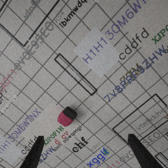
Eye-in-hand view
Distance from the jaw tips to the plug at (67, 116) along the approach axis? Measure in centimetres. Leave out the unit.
5.1
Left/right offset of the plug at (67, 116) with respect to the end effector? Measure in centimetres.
left by 2.6
